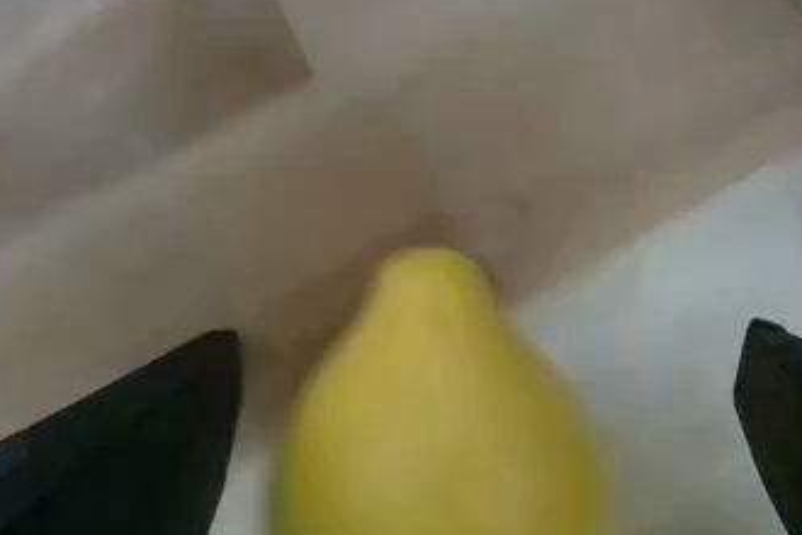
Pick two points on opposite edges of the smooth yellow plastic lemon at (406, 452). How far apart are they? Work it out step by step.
Physical size ≈ 4.3 cm
Endpoints: (283, 452), (596, 452)
Size in pixels = 596 − 283 = 313 px
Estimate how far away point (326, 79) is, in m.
0.102
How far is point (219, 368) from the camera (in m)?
0.099
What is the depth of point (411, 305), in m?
0.103
